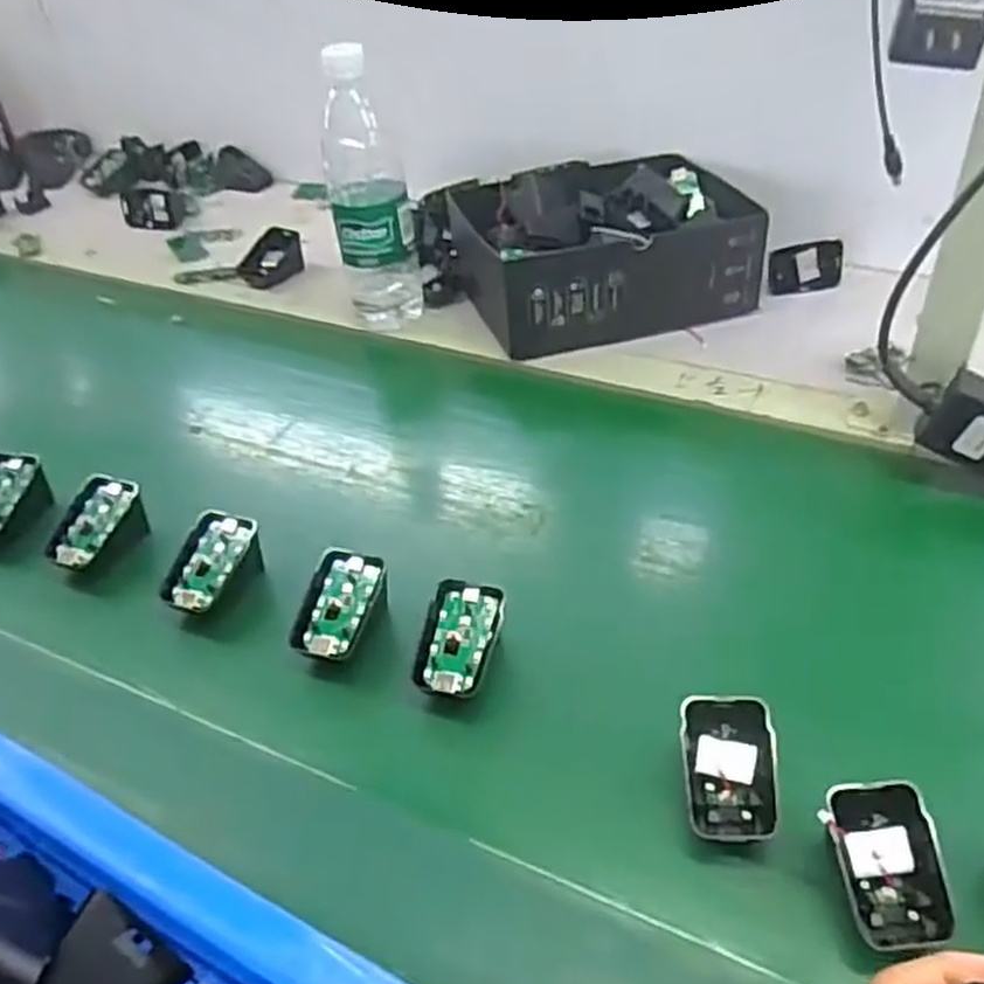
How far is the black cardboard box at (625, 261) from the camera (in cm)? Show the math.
Edges: (460, 276), (769, 217)
Real span ≈ 28.9 cm
Span in the image = √((769 - 460)² + (276 - 217)²) = 315 px
Focal length ≈ 870 px
Distance from the camera = focal length · real span / span in the image = 870 · 28.9 / 315 = 79.8 cm
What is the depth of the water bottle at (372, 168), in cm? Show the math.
Edges: (335, 43), (397, 328)
Real span ≈ 25.0 cm
Span in the image = √((397 - 335)² + (328 - 43)²) = 292 px
Distance from the camera = focal length · real span / span in the image = 870 · 25.0 / 292 = 74.5 cm
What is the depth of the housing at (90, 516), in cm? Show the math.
Edges: (44, 552), (140, 492)
Real span ≈ 7.9 cm
Span in the image = √((140 - 44)² + (552 - 492)²) = 113 px
Distance from the camera = focal length · real span / span in the image = 870 · 7.9 / 113 = 60.8 cm
